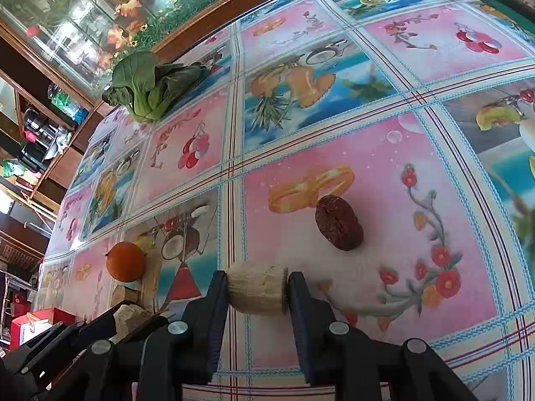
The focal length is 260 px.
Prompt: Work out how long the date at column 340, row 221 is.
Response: 3.0 cm

